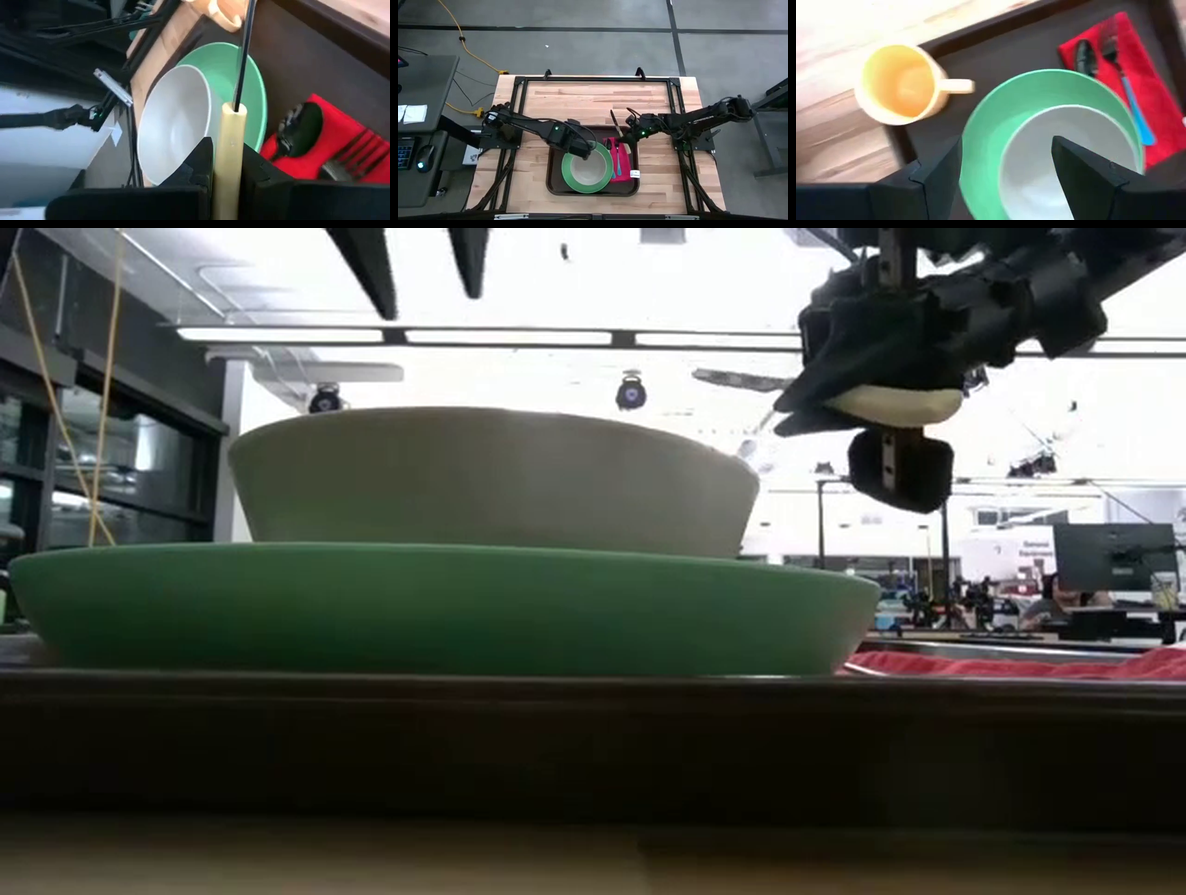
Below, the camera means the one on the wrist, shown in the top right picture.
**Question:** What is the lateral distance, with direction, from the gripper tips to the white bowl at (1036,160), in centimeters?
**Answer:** 5.4 right

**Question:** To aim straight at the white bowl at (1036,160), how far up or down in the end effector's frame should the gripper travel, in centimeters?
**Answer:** 11.0 down

